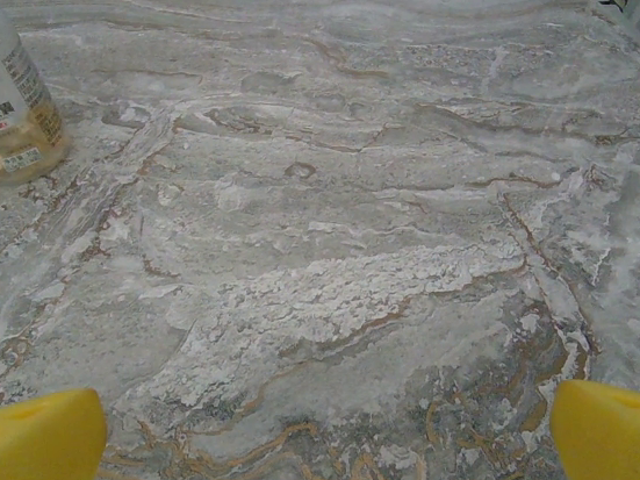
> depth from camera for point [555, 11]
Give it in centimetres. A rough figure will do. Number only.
32
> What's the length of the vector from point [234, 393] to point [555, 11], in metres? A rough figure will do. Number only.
0.34
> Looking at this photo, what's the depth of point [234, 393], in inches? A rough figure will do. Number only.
6
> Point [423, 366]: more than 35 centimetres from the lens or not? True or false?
False
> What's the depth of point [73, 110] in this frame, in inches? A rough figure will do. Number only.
10
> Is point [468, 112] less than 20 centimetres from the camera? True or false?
False
